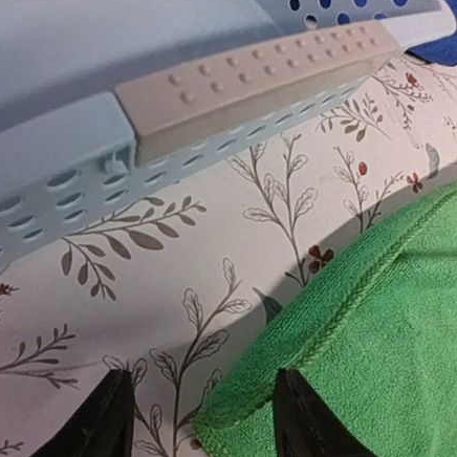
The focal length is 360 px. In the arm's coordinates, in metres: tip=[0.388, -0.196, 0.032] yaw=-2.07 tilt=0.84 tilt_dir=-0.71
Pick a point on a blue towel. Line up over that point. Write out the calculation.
Blue towel: at (454, 50)
Where the gripper would land: (186, 376)
Error right in the image: about 0.179 m
Error up in the image: about 0.184 m
Image right, in the arm's axes = (cos(yaw), sin(yaw)) = (cos(-2.07), sin(-2.07)) = (-0.479, -0.878)
Image up, in the arm's axes = (-sin(yaw), cos(yaw)) = (0.878, -0.479)
Move = error right * image right + error up * image up = 0.179 * (-0.479, -0.878) + 0.184 * (0.878, -0.479) = (0.076, -0.245) m
Target = tip + move = (0.388, -0.196) + (0.076, -0.245) = (0.464, -0.441) m
Length of the move = sqrt(0.076^2 + (-0.245)^2) = 0.257 m
Already lined up (within 0.02 m)? 0.257 >= 0.02, so no
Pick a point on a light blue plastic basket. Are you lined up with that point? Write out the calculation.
Light blue plastic basket: at (14, 132)
Where the gripper would land: (186, 376)
Error right in the image: about -0.043 m
Error up in the image: about 0.043 m
Image right, in the arm's axes = (cos(yaw), sin(yaw)) = (cos(-2.07), sin(-2.07)) = (-0.479, -0.878)
Image up, in the arm's axes = (-sin(yaw), cos(yaw)) = (0.878, -0.479)
Move = error right * image right + error up * image up = -0.043 * (-0.479, -0.878) + 0.043 * (0.878, -0.479) = (0.058, 0.017) m
Target = tip + move = (0.388, -0.196) + (0.058, 0.017) = (0.446, -0.179) m
Length of the move = sqrt(0.058^2 + 0.017^2) = 0.060 m
Lined up (within 0.02 m)? 0.060 >= 0.02, so no
